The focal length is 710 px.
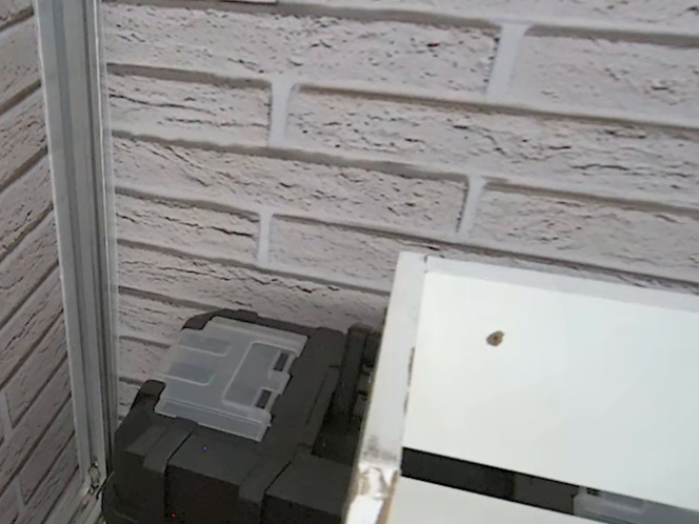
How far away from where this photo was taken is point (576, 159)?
55.8 cm

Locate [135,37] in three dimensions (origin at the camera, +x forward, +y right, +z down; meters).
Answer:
(0.562, -0.167, -0.159)

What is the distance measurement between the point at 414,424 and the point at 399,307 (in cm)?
7.8

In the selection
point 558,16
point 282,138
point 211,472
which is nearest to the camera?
point 211,472

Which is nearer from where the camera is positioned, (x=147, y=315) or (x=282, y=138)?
(x=282, y=138)

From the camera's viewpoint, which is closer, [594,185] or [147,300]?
[594,185]

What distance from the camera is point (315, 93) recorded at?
56.1 cm

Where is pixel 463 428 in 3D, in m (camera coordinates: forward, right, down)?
(0.331, 0.048, 0.071)

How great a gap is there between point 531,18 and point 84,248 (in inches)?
13.81

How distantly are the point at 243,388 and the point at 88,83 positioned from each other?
250 millimetres

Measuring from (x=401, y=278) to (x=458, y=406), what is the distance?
2.63 inches

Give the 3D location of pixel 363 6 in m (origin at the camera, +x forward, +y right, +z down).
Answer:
(0.537, 0.000, -0.153)

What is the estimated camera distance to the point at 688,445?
322 millimetres

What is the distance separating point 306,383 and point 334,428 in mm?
48

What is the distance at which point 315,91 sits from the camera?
562mm

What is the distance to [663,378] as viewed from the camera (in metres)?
0.311

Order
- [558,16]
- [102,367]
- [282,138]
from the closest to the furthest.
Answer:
[558,16] < [282,138] < [102,367]

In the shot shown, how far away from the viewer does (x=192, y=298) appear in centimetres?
64.8

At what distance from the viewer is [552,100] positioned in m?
0.546

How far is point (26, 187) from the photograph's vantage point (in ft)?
1.714

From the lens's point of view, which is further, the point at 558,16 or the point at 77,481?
the point at 77,481

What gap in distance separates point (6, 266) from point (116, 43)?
18.4 cm

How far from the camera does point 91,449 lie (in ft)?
2.253
